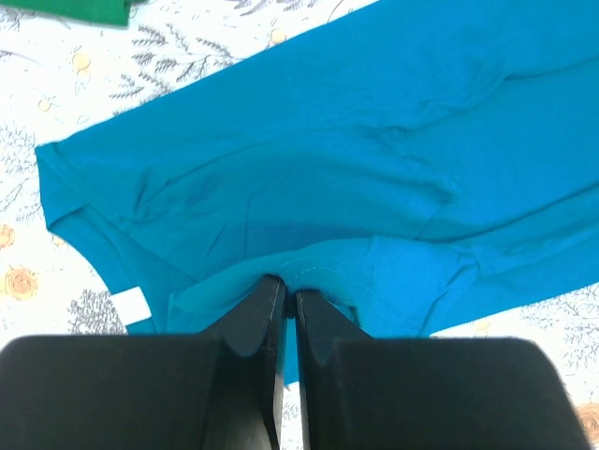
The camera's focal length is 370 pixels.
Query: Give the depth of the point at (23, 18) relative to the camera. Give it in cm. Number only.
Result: 24.9
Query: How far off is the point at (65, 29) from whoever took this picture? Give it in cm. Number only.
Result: 25.0
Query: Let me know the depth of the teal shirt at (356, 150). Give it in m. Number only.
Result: 0.250
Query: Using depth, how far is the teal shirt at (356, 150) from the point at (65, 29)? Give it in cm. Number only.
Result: 21.7
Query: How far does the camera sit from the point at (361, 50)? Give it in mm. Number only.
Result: 239
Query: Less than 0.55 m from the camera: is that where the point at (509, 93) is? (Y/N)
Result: Y.
